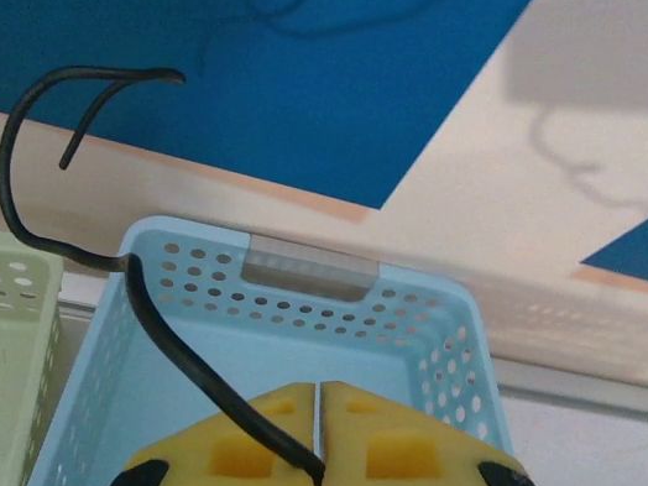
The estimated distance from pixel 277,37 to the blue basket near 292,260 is 0.13 meters.
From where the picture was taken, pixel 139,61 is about 0.18 meters away.
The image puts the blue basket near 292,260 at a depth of 0.27 meters.
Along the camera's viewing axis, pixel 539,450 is 0.36 meters out.
